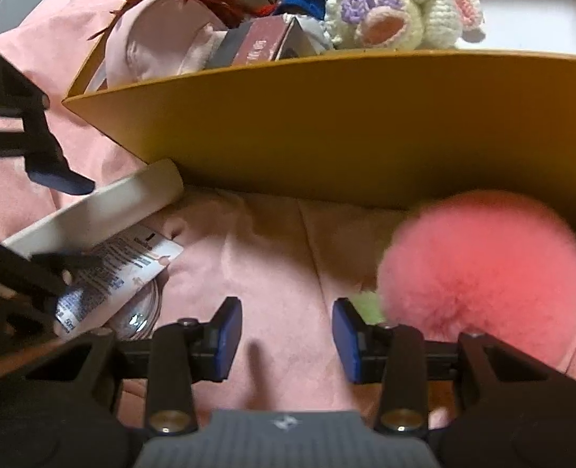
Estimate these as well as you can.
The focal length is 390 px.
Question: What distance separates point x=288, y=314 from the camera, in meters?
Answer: 0.200 meters

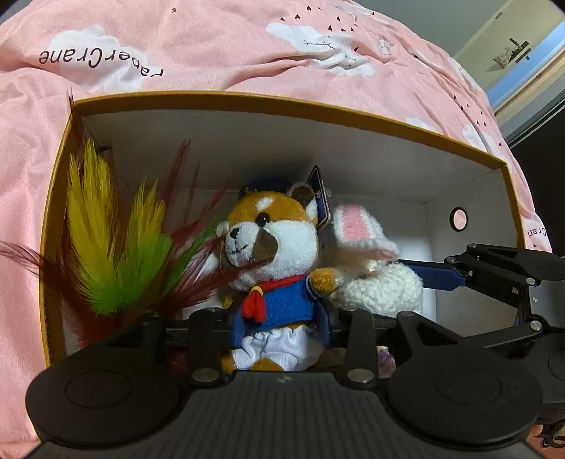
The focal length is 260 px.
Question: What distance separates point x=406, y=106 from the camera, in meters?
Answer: 0.422 meters

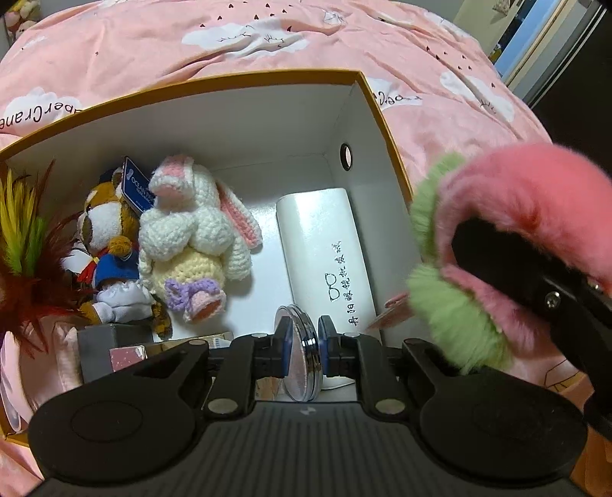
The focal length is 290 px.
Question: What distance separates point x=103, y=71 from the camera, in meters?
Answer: 0.275 meters

